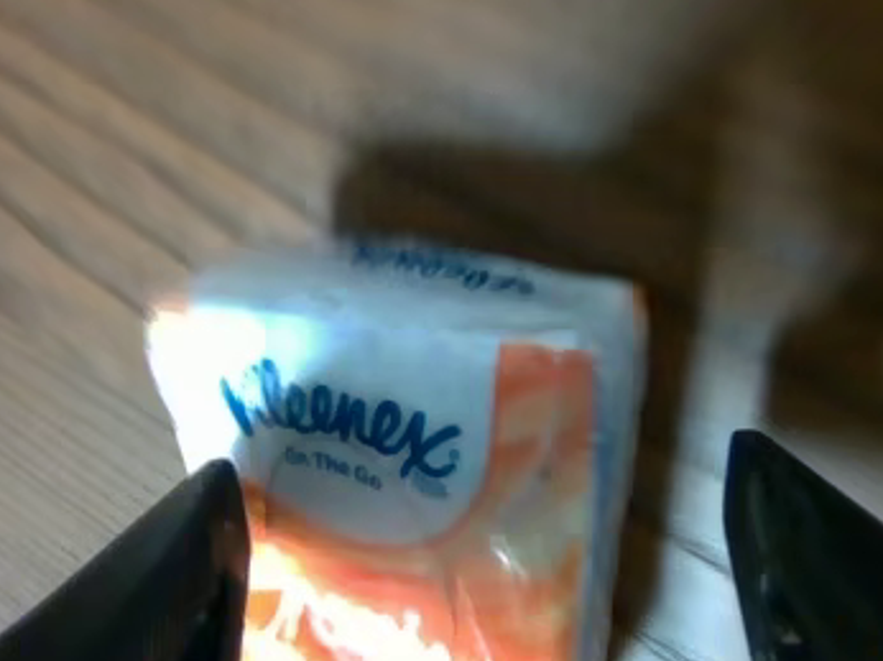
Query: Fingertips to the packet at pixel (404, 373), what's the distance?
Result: Around 20 millimetres to the packet at pixel (404, 373).
